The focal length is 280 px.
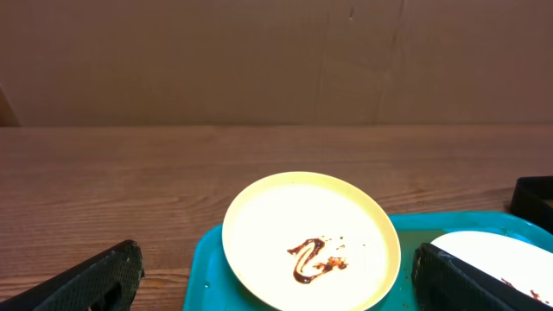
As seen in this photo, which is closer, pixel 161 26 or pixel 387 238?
pixel 387 238

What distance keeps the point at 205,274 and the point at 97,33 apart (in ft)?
1.596

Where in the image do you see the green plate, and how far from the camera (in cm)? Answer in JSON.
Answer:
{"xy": [311, 239], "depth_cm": 30.7}

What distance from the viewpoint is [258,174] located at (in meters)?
0.451

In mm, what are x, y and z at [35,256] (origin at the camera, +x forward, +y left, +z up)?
(294, 256, -106)

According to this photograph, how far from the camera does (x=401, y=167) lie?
0.484m

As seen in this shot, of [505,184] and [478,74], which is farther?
[478,74]

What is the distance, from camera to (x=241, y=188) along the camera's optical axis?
1.357 feet

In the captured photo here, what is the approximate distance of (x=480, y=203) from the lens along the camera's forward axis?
1.324 ft

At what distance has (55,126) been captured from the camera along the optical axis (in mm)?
584

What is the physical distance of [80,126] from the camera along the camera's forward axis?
58.8 cm

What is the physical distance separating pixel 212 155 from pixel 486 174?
1.554ft

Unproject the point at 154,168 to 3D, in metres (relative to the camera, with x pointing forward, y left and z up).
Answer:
(0.455, 0.200, -0.019)

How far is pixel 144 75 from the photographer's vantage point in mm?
552

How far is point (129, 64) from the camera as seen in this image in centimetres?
53.9

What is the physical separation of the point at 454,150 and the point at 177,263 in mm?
535

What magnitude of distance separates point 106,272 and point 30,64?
2.141 ft

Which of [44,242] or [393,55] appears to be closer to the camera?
[44,242]
